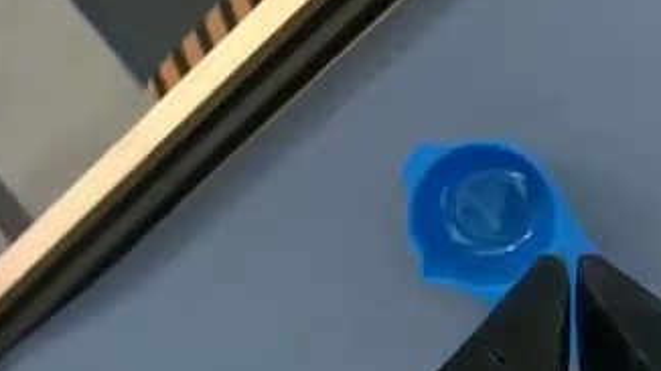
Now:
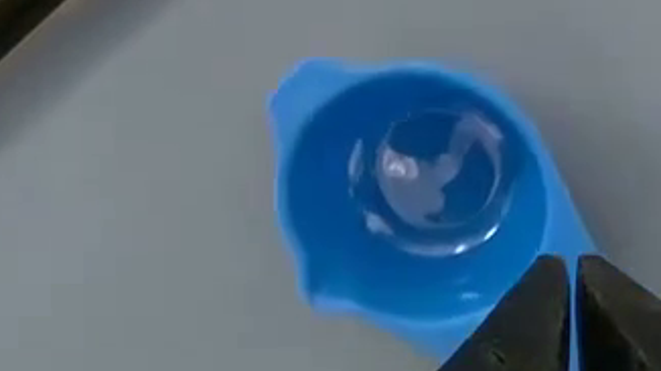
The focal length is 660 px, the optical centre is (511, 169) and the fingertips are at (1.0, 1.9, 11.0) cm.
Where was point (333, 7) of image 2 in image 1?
[436, 107]
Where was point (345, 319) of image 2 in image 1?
[445, 289]
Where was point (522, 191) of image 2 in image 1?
[542, 210]
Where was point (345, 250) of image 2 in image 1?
[444, 251]
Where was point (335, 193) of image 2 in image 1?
[437, 218]
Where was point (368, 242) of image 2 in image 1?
[455, 246]
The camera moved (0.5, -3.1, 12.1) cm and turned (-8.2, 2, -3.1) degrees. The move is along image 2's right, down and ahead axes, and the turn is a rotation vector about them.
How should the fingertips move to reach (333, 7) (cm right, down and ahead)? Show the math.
In image 1: (436, 107)
Lens distortion: small
With the camera's turn undone = (436, 107) rotated by (8.2, -2, 3.1) degrees = (417, 4)
Disparity in x = 417 − 333 = 84 px
Pixels from centre = 417 − 511 = -94 px
Depth = (focal length × move right − pixels from centre × move ahead) / disparity = (660 × 0.5 − (-94) × 12.1) / 84 = (330 − (-1137.4)) / 84 = 1467.4 / 84 = 17.5 cm
Right of the camera = (x − centre x) × depth / focal length = (333 − 511) × 17.5 / 660 = -4.7 cm
Down from the camera = (y − centre y) × depth / focal length = (7 − 169) × 17.5 / 660 = -4.3 cm
From the fingertips = (right, down, depth) − fingertips = (-4.7, -4.3, 17.5) − (1.0, 1.9, 11.0) = (-5.7, -6.2, 6.5) cm
Is that point where the fingertips would close? no
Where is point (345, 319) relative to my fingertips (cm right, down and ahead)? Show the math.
In image 1: (445, 289)
Lens distortion: small
With the camera's turn undone = (445, 289) rotated by (8.2, -2, 3.1) degrees = (419, 189)
Disparity in y = 189 − 319 = -130 px
Pixels from centre = 189 − 169 = 20 px
Depth = (focal length × move down − pixels from centre × move ahead) / disparity = (660 × (-3.1) − 20 × 12.1) / (-130) = (-2046 − 242) / (-130) = -2288 / (-130) = 17.6 cm
Right of the camera = (x − centre x) × depth / focal length = (345 − 511) × 17.6 / 660 = -4.4 cm
Down from the camera = (y − centre y) × depth / focal length = (319 − 169) × 17.6 / 660 = 4.0 cm
From the fingertips = (right, down, depth) − fingertips = (-4.4, 4.0, 17.6) − (1.0, 1.9, 11.0) = (-5.4, 2.1, 6.6) cm
Is that point where the fingertips would close? no
